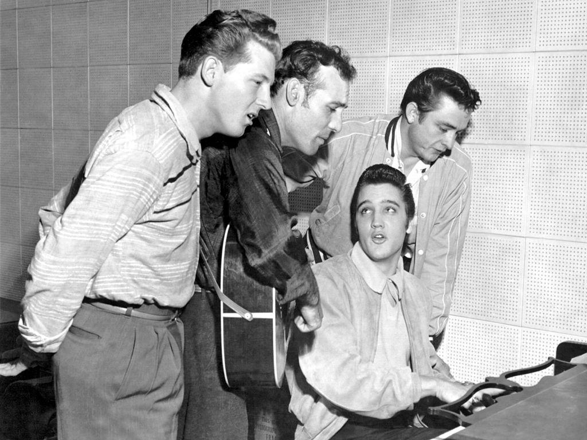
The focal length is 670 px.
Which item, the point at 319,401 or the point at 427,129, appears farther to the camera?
the point at 427,129

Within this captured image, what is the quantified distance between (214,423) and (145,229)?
1.16m

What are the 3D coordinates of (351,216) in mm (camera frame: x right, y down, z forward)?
(296, -19, 3398)

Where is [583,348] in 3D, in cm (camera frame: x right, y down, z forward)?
(112, 50, 257)

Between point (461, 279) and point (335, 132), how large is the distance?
1.13 meters

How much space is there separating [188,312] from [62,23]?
3643mm

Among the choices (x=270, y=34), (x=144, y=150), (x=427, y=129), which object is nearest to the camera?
(x=144, y=150)

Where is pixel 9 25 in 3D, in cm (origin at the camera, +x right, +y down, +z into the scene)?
(-244, -167, 574)

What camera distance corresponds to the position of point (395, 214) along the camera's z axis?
3018 millimetres

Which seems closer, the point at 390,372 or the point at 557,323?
the point at 390,372

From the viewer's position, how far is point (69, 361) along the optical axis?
1927mm

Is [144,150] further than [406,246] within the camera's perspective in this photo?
No

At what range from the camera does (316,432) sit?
8.55ft

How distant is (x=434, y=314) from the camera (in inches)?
138

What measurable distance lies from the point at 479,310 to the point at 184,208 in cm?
223

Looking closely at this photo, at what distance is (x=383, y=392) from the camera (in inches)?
98.3

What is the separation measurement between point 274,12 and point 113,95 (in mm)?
1532

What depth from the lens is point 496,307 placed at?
3639mm

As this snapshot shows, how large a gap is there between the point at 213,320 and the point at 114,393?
29.9 inches

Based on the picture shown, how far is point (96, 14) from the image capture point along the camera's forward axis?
517 centimetres

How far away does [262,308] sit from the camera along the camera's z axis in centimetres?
249

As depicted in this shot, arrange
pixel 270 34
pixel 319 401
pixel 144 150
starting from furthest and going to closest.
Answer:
pixel 319 401
pixel 270 34
pixel 144 150

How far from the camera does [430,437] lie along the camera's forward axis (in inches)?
99.6
